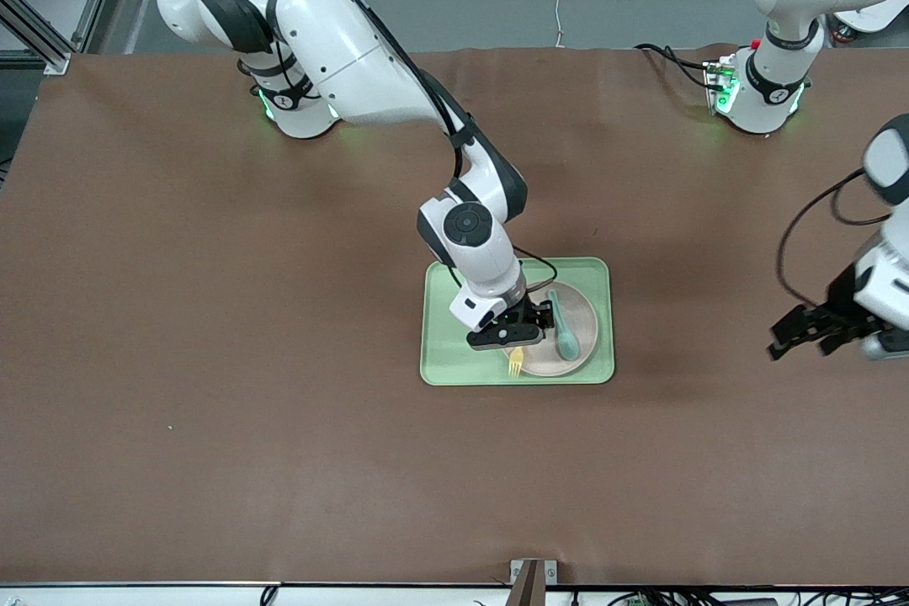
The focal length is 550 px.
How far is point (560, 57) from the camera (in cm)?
136.5
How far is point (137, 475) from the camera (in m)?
1.038
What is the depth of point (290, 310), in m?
1.159
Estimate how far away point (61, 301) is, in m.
1.159
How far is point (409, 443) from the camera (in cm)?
105.2
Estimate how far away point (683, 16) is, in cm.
251.5
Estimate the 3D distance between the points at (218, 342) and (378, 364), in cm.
33.6
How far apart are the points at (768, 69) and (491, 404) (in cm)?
88.3
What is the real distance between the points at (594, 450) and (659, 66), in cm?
93.8
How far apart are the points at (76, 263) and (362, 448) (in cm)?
76.1
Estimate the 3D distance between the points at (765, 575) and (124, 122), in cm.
168.3
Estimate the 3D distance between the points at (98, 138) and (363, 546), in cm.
113.8
